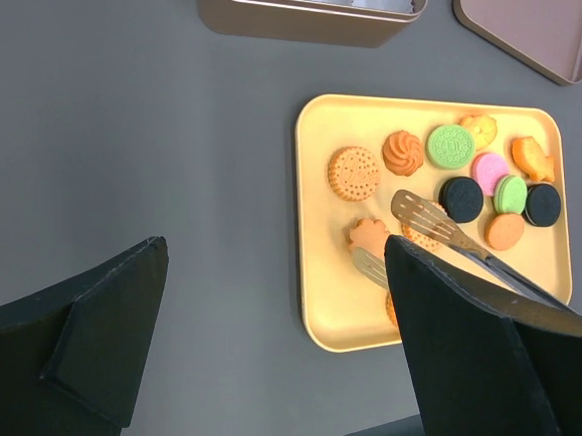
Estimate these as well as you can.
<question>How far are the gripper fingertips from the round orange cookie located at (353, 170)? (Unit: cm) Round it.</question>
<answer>21</answer>
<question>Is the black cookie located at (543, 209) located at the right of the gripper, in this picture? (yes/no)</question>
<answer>yes</answer>
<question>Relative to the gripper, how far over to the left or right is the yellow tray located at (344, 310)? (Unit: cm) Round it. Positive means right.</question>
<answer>6</answer>
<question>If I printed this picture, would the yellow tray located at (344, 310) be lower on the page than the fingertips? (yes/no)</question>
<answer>yes</answer>
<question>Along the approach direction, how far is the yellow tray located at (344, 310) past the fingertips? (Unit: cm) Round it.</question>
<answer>6</answer>
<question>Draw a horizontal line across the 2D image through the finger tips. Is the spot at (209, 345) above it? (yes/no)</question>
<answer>no</answer>
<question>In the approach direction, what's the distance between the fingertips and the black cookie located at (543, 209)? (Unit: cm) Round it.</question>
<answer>17</answer>
